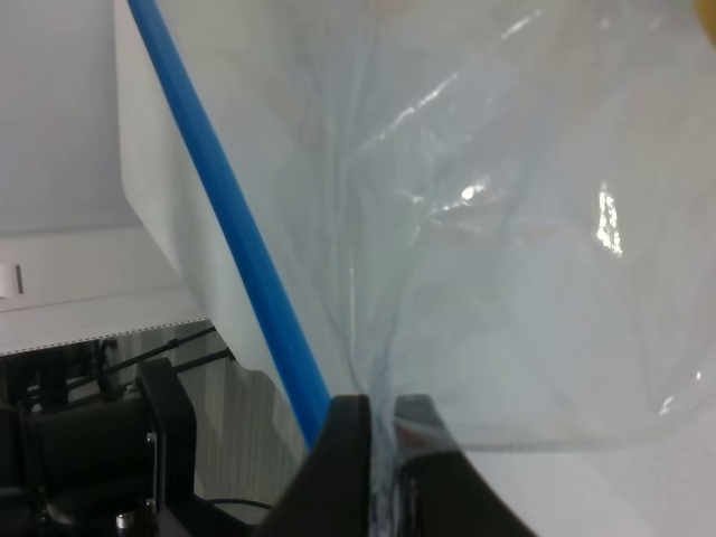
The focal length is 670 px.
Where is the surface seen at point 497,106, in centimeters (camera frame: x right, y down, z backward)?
(6.1, -7.1, -29.0)

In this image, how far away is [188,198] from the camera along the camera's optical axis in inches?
24.82

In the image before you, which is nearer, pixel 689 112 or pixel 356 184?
pixel 689 112

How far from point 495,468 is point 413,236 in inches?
4.48

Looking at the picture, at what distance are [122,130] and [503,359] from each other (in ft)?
2.224

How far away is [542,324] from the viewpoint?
278 mm

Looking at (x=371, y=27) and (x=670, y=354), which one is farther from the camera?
(x=371, y=27)

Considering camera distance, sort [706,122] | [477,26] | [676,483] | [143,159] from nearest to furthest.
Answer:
1. [676,483]
2. [706,122]
3. [477,26]
4. [143,159]

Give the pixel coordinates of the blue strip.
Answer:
[225, 224]

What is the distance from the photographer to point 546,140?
0.892 ft

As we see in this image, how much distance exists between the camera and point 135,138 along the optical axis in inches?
30.67

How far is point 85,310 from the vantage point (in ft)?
3.979

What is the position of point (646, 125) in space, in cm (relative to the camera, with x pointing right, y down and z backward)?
(10.0, -5.1, -23.5)

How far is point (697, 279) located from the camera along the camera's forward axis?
223mm

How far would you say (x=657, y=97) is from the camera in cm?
22.8

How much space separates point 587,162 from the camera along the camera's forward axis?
258 millimetres

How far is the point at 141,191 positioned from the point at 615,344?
65.1 centimetres

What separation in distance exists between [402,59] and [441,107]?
38 millimetres
